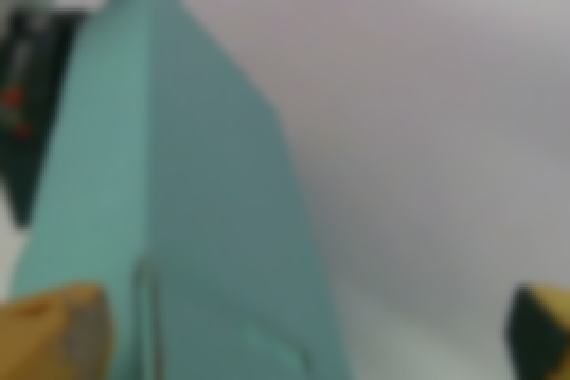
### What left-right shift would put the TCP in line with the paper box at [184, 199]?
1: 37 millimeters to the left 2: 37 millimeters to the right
1

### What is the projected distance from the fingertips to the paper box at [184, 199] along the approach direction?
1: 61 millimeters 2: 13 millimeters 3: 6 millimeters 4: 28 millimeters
1

